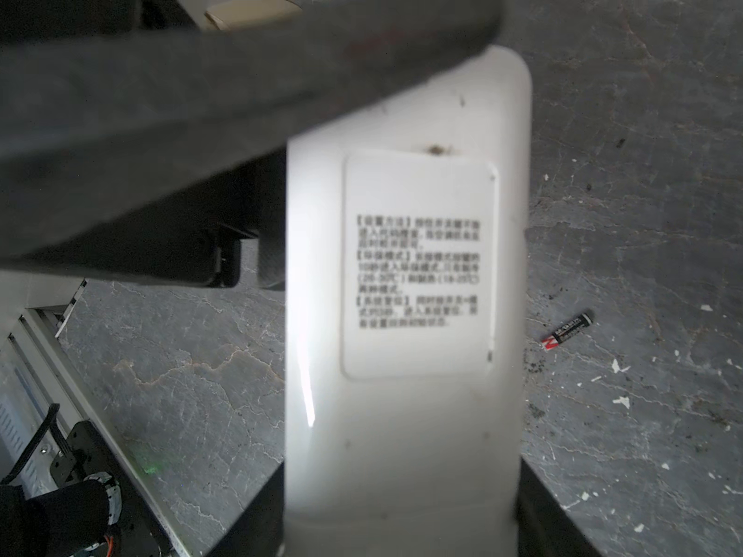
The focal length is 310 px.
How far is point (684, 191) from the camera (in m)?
0.253
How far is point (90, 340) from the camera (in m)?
0.418
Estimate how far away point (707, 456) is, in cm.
22.1
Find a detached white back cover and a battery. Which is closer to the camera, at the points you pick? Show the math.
Detached white back cover: pixel (408, 182), depth ≈ 5.8 cm
Battery: pixel (581, 321), depth ≈ 25.2 cm
Compare the depths: 5.8 < 25.2
Closer to the camera: detached white back cover
